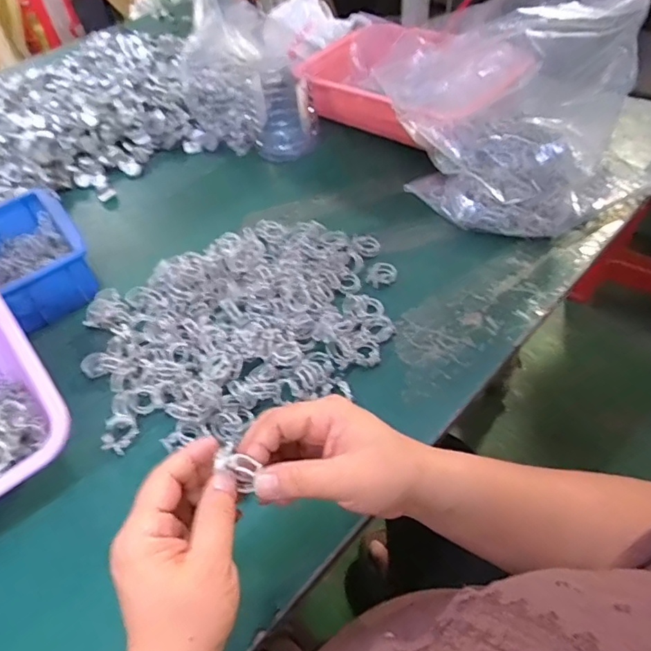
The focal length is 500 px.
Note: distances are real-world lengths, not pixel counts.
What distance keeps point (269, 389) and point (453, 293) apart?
22.5cm

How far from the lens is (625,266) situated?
1264 millimetres

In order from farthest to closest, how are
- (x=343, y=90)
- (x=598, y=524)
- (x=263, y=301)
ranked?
(x=343, y=90) > (x=263, y=301) > (x=598, y=524)

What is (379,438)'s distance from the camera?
0.312 meters

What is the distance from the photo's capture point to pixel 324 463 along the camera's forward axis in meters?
0.303

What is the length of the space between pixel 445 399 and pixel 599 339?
3.259 ft

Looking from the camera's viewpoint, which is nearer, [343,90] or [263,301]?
[263,301]

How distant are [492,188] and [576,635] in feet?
1.454

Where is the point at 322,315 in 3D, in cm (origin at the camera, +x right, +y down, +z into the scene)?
(-0.4, -1.1, 49.3)

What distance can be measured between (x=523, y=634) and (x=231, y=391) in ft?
0.922

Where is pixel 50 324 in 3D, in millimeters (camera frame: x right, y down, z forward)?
(-317, -1, 564)

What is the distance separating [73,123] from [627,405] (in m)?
1.316

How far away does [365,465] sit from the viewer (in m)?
0.301

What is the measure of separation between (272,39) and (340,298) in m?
0.522

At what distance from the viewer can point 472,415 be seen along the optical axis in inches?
47.53

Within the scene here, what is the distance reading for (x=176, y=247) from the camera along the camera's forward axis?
0.686 meters

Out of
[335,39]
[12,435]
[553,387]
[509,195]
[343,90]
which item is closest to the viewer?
[12,435]

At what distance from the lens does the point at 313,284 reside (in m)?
0.518

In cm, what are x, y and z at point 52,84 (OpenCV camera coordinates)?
(-46.3, -40.8, 80.8)

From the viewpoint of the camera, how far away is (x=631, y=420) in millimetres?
1238

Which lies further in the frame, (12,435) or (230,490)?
(12,435)

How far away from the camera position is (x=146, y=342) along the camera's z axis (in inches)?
19.56

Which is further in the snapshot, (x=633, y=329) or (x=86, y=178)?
(x=633, y=329)
